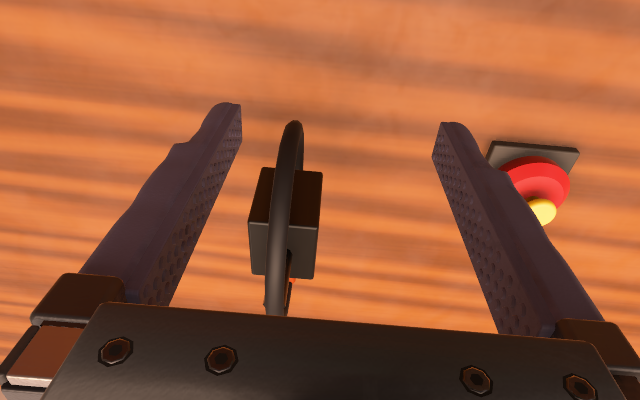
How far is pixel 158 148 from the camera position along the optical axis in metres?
0.365

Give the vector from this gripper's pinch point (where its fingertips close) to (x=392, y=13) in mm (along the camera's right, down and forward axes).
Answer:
(44, -104, 116)

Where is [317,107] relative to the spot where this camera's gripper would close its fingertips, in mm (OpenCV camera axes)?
(-10, -49, 165)

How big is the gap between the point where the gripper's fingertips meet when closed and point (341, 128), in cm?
18.0

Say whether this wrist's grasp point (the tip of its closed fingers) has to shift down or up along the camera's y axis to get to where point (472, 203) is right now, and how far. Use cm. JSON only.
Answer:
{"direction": "down", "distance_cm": 3.0}

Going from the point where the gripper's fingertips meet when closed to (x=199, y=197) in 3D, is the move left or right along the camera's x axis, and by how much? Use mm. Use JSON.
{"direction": "left", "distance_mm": 43}

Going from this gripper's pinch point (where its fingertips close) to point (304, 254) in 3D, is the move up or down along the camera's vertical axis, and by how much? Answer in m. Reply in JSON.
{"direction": "down", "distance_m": 0.061}

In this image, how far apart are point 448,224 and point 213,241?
0.834ft

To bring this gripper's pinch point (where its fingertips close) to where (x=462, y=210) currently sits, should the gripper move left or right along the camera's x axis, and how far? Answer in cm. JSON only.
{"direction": "right", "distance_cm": 3.8}

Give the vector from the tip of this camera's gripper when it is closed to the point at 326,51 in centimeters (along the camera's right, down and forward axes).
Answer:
(-0.3, -8.4, 13.5)

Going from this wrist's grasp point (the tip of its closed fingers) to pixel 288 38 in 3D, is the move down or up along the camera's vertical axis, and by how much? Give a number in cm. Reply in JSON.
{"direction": "up", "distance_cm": 9.2}

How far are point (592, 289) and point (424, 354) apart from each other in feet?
1.661

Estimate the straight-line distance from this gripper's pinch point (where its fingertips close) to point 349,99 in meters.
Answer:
0.169

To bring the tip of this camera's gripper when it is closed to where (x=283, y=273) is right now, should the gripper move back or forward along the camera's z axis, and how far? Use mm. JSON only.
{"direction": "forward", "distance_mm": 29}

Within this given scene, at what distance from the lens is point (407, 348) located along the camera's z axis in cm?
6.1

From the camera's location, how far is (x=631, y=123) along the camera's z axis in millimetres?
325

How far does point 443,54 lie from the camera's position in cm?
29.8

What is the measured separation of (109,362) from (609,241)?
485 millimetres

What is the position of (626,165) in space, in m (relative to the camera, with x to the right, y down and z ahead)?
(0.272, -0.031, 0.351)

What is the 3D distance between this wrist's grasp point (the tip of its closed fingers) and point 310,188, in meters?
0.079
